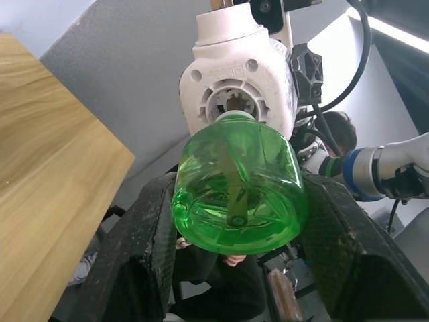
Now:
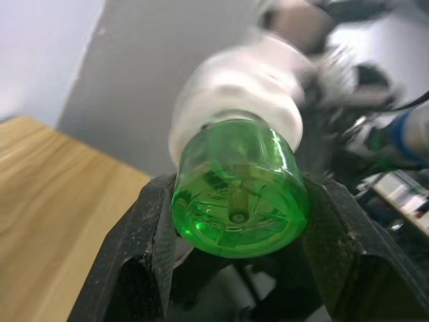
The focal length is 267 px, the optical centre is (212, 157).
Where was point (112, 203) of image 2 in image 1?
[78, 149]
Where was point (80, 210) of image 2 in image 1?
[45, 142]
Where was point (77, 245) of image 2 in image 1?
[34, 172]
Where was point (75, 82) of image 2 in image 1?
[73, 27]
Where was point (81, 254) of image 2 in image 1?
[36, 181]
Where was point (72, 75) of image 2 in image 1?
[73, 18]
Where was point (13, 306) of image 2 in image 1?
out of view
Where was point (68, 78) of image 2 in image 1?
[67, 19]
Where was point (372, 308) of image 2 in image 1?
on the gripper
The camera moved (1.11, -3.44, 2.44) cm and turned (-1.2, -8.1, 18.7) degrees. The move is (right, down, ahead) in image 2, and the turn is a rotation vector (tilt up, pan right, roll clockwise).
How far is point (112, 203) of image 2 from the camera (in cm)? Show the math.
Match in image 1: (78, 149)
Lens distortion: small
With the camera's turn undone = (78, 149) rotated by (1.2, 8.1, -18.7) degrees = (125, 179)
Shift in y = 179 - 203 = -24 px
Pixels from centre = 179 - 157 = 22 px
Depth = (focal length · move down - pixels from centre · move ahead) / shift = (267 · (-3.44) - 22 · 2.44) / (-24) = (-918.48 - 53.68) / (-24) = -972.16 / (-24) = 40.5 cm
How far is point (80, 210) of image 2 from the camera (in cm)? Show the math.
Match in image 1: (45, 142)
Lens distortion: small
With the camera's turn undone = (45, 142) rotated by (1.2, 8.1, -18.7) degrees = (96, 182)
Shift in y = 182 - 210 = -28 px
Pixels from centre = 182 - 157 = 25 px
Depth = (focal length · move down - pixels from centre · move ahead) / shift = (267 · (-3.44) - 25 · 2.44) / (-28) = (-918.48 - 61) / (-28) = -979.48 / (-28) = 35.0 cm
